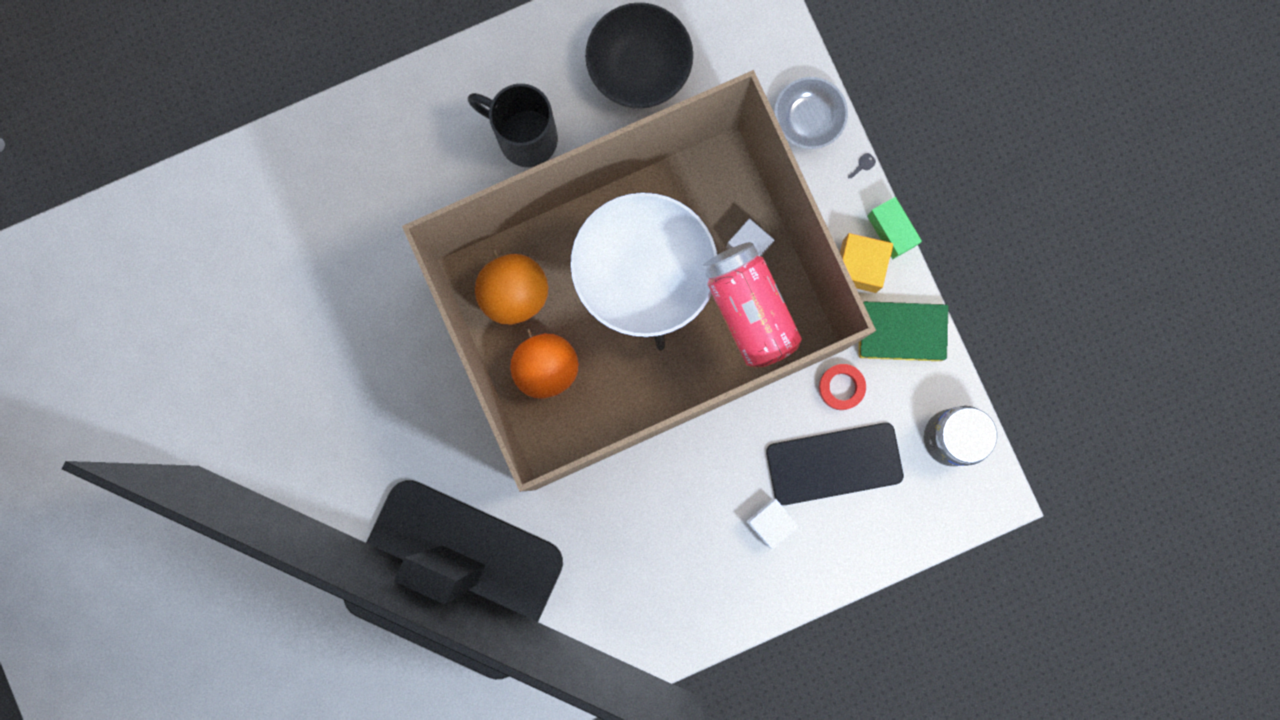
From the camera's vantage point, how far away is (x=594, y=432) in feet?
5.591

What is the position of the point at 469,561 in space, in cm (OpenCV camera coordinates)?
(-19.2, 22.7, 164.5)

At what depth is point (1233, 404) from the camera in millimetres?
2533

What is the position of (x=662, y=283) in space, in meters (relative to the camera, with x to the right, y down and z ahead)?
(0.025, -0.084, 1.600)

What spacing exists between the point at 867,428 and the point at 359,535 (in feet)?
1.984

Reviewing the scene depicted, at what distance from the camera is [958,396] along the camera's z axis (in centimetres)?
171.0

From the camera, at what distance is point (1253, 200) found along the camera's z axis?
2562 millimetres

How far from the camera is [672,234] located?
1603 millimetres

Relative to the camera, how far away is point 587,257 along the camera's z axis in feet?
5.205

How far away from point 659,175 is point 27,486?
825 mm

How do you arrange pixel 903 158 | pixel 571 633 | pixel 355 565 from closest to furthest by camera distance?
pixel 355 565 < pixel 571 633 < pixel 903 158

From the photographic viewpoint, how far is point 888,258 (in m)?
1.671

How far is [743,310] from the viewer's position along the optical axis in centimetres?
151.2

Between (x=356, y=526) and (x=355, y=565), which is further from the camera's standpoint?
(x=356, y=526)

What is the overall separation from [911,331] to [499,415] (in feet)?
1.600

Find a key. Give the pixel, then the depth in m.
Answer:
(863, 164), 1.730 m

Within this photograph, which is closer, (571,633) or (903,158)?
(571,633)

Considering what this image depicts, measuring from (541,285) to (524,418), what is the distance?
0.535 ft
